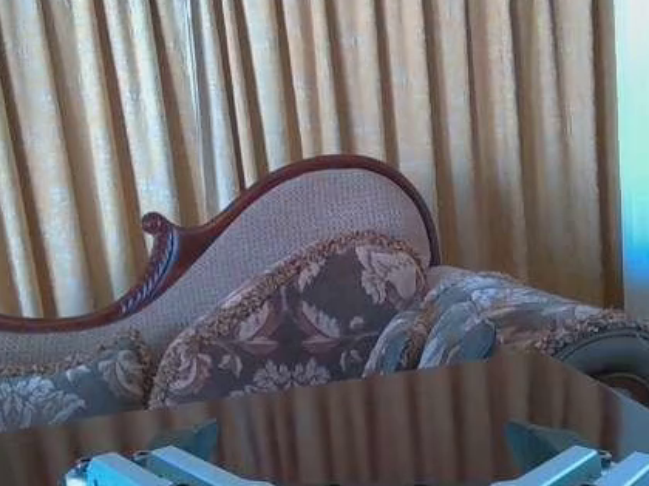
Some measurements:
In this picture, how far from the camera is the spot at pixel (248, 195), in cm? Close to 177.6 cm.
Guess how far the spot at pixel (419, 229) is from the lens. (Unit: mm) 1791 mm or so.
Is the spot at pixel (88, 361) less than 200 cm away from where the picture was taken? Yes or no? Yes
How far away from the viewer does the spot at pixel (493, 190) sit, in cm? It's about 245.7 cm away.
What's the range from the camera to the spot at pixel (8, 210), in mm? Approximately 2149 mm.
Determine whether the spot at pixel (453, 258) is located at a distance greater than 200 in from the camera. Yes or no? No
